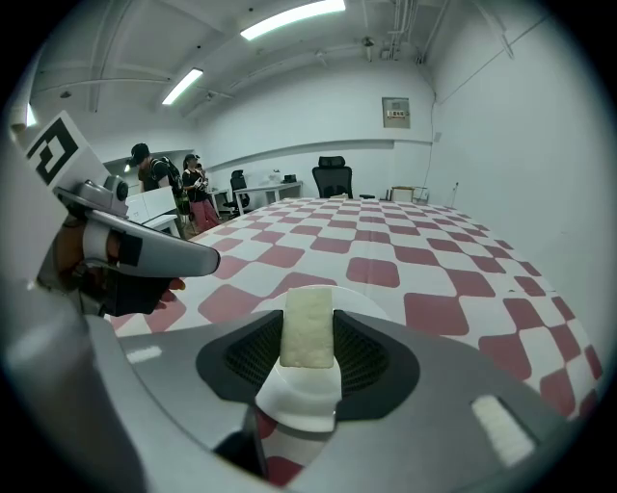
(1) Find the difference in distance from the camera, pixel (238, 155) versus the office chair located at (332, 175).
Solution: 1.25 meters
(2) Guess how far pixel (435, 245) is from the lens.
Solution: 0.28 meters
(3) Does the camera see pixel (372, 172) at a greater distance than the pale food slab located at (307, 327)?
Solution: Yes
(4) Tell me the distance from the camera to pixel (372, 189).
Solution: 2.49 meters
(5) Pixel (374, 209) — depth?
Solution: 0.56 meters
(6) What is the distance between the camera and pixel (231, 170)?
Solution: 3.34 meters
